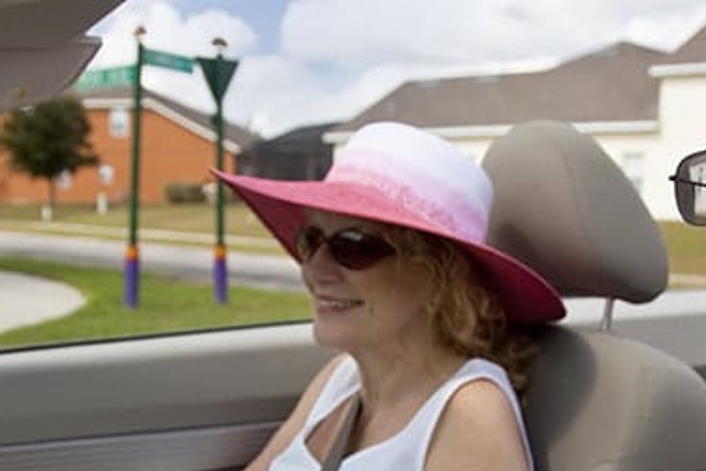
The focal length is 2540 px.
[request] Actual length of the pink sun hat, please. Give it in m. Roughly is fine.
[reply] It measures roughly 0.4 m.
[request] Please tell me the depth of the pink sun hat as seen from the camera. Give it in m. Roughly is fine.
[reply] It's about 2.9 m away.
